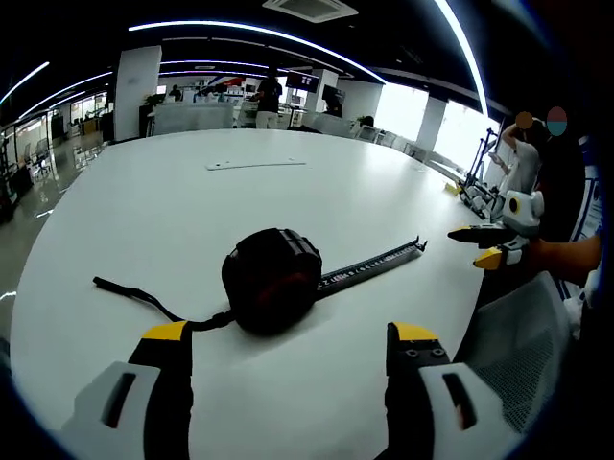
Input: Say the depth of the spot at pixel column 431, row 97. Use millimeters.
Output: 3674 millimeters
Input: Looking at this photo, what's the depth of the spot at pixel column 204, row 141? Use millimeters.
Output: 662 millimeters
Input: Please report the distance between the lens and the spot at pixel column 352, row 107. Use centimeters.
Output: 557.0 centimeters
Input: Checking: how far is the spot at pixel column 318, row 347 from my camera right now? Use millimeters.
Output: 168 millimeters
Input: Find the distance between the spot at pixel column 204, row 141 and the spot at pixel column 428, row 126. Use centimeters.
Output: 563.0 centimeters
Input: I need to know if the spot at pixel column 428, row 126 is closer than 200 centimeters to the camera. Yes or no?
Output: no
